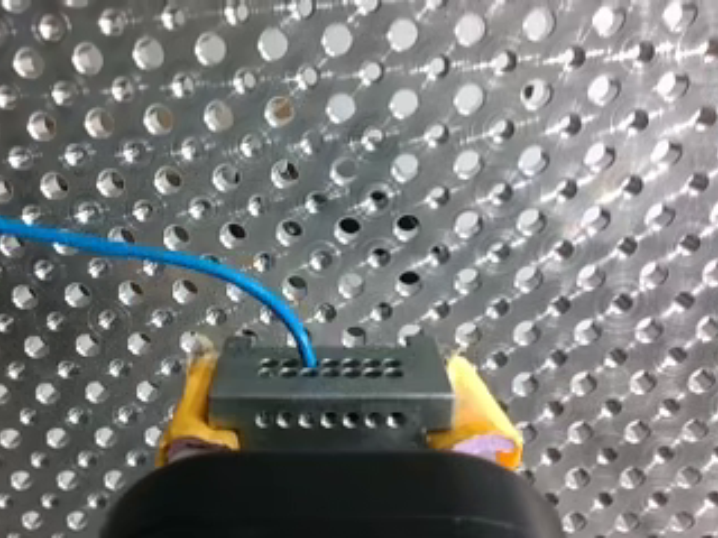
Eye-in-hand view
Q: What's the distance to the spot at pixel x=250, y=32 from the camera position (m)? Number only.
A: 0.211
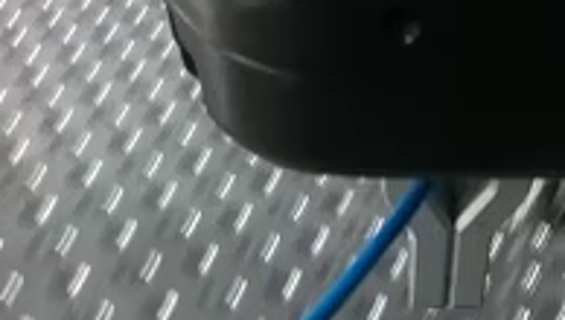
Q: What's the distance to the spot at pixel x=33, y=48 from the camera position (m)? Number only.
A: 0.288
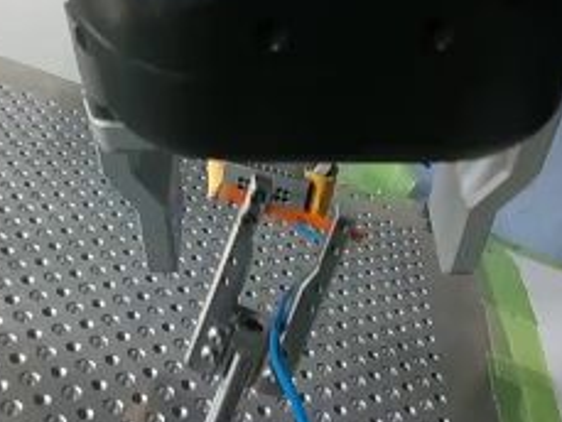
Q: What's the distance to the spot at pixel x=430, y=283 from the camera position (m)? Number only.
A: 0.555
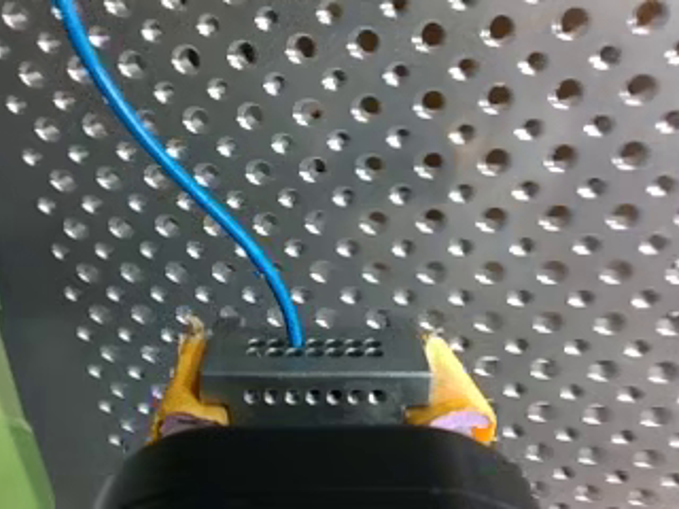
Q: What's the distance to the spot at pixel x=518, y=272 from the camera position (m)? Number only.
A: 0.228
